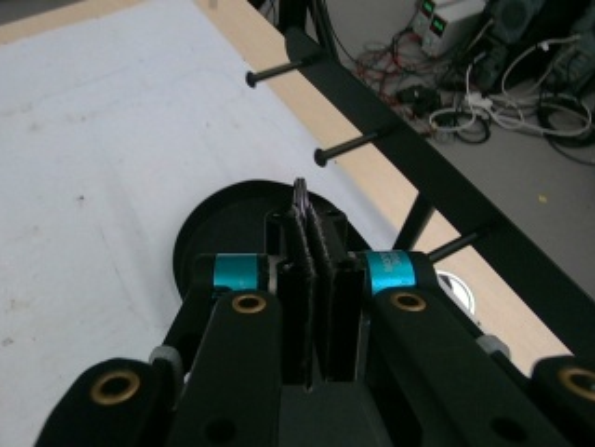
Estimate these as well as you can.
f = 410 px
<question>Give me the range from the camera to the surface at (367, 190).
(A) 88.7cm
(B) 42.3cm
(C) 20.2cm</question>
<answer>B</answer>
<question>Could you estimate how far the surface at (508, 231) is from the camera?
(A) 11.1cm
(B) 16.8cm</question>
<answer>B</answer>
<question>Tell me which of the surface at (207, 58) and the surface at (131, 416) sits nearer to the lens.
(A) the surface at (207, 58)
(B) the surface at (131, 416)</question>
<answer>B</answer>
